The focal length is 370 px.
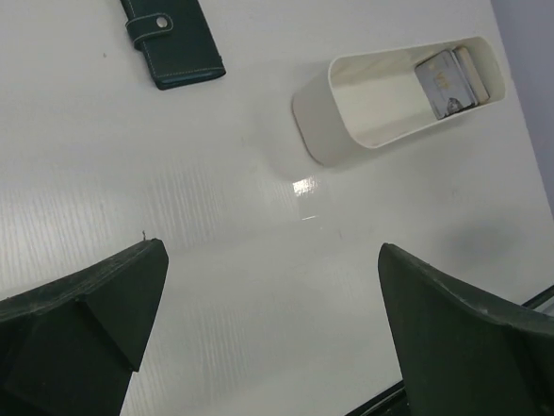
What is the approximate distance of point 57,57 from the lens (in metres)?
0.318

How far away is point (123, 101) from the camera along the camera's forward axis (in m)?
0.338

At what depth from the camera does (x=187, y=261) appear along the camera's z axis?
1.122ft

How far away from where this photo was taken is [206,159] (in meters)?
0.368

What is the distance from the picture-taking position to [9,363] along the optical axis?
0.067 meters

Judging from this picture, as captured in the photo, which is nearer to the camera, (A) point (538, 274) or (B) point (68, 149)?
(B) point (68, 149)

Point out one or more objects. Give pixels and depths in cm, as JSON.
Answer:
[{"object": "credit cards", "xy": [451, 79], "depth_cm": 52.4}]

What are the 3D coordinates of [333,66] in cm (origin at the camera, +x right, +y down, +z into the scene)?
(5.8, -14.6, 38.0)

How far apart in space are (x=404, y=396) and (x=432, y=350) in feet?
1.354

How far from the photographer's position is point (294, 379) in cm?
37.4

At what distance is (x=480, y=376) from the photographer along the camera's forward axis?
2.82 inches

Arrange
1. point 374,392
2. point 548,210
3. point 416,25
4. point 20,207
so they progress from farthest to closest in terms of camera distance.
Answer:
point 548,210, point 416,25, point 374,392, point 20,207

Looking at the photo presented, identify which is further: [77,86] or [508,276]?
[508,276]

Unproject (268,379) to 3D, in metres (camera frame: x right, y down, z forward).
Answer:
(-0.008, 0.168, 0.361)

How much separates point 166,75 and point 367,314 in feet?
1.111

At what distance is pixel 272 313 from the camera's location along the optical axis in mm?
375

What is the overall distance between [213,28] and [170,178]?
0.578ft

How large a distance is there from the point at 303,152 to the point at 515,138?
482mm
